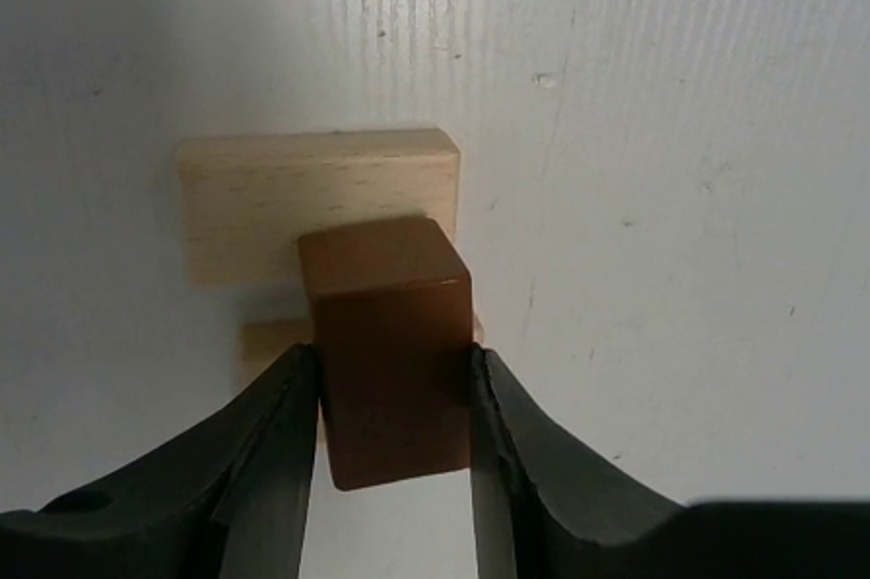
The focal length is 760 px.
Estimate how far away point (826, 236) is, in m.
0.214
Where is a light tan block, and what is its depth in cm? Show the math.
Position in the image: (261, 191)
Edges: (183, 212), (456, 201)
Span in pixels = √((456 - 183)² + (212 - 201)²) = 273 px
Real span ≈ 5.8 cm
Distance = focal length × real span / span in pixels = 760 × 5.8 / 273 = 16.1 cm
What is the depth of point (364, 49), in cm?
16.1
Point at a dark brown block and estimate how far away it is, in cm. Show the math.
Position in the image: (387, 282)
Edges: (323, 361), (471, 339)
Span in pixels = √((471 - 323)² + (361 - 339)²) = 150 px
Real span ≈ 2.8 cm
Distance = focal length × real span / span in pixels = 760 × 2.8 / 150 = 14.2 cm
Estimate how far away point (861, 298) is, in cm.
23.0
